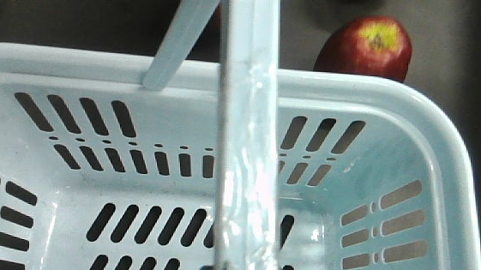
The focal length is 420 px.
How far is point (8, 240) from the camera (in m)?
0.294
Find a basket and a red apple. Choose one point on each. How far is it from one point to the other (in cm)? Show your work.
Basket: at (97, 165), depth ≈ 31.6 cm
Red apple: at (371, 46), depth ≈ 31.9 cm
Gap in the image plane ≈ 22.5 cm
Depth gap = 31.9 − 31.6 = 0.3 cm
Distance = √(gap in the image plane² + depth gap²) = √(22.5² + 0.3²) = 22.5 cm
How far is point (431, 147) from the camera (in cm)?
22.3
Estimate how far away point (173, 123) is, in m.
0.246
